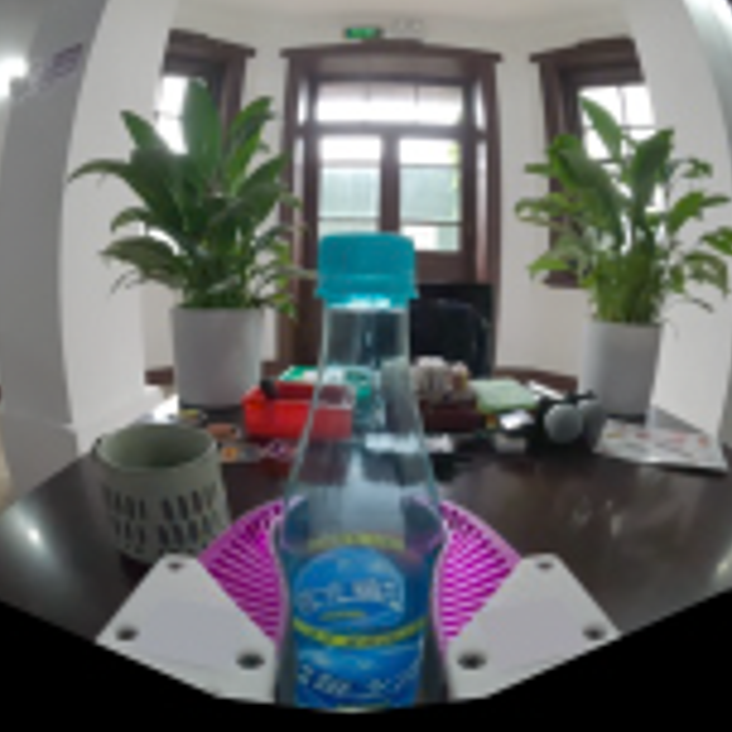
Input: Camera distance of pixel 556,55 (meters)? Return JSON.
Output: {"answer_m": 2.556}
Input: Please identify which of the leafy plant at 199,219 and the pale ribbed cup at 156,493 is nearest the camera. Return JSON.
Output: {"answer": "pale ribbed cup"}
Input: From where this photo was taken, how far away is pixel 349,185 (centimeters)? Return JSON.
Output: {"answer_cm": 347.0}
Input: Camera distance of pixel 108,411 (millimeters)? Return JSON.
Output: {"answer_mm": 1272}
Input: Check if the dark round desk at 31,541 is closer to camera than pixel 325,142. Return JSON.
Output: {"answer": true}
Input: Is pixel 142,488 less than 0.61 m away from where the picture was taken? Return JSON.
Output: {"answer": true}
